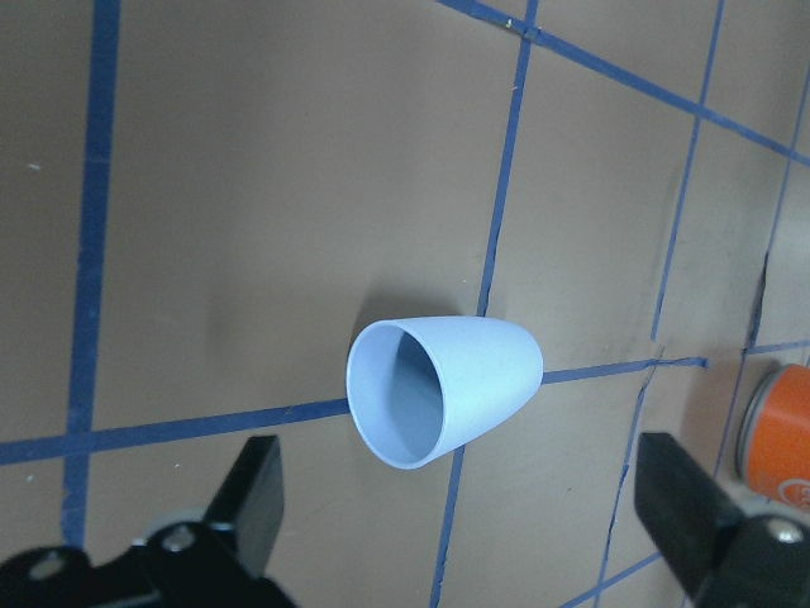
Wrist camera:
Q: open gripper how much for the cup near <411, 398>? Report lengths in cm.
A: Close to 7.1 centimetres.
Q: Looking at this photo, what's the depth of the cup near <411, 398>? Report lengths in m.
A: It's about 0.360 metres away.
